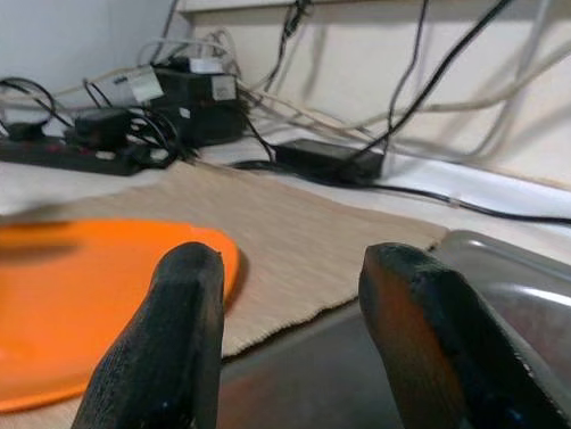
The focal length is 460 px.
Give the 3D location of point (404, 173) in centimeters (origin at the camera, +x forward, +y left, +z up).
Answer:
(53.3, -13.6, 4.7)

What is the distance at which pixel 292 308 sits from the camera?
11.39 inches

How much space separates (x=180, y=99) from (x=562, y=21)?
49.6cm

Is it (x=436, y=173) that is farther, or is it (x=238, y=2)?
(x=238, y=2)

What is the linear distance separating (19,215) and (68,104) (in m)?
0.40

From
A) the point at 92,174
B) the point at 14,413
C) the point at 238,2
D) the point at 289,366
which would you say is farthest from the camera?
the point at 238,2

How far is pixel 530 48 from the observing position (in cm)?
40.2

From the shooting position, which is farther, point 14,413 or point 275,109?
point 275,109

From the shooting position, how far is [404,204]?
0.48 m

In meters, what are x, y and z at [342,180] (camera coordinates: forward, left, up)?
(0.540, -0.066, 0.040)

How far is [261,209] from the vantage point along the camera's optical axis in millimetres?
456

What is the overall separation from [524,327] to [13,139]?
0.66 metres

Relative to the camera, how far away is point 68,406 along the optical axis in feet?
0.68

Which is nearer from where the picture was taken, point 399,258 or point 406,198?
point 399,258

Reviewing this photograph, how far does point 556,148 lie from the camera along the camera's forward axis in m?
0.42

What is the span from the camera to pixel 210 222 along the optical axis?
0.42 metres

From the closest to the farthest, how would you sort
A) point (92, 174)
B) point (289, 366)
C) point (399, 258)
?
1. point (399, 258)
2. point (289, 366)
3. point (92, 174)

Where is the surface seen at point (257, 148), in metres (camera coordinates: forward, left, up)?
(0.687, 0.043, 0.099)

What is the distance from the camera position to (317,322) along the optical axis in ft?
0.96

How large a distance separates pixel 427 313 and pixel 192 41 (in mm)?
790

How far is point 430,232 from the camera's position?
15.46 inches

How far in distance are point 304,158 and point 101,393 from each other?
0.52 metres

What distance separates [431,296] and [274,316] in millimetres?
215
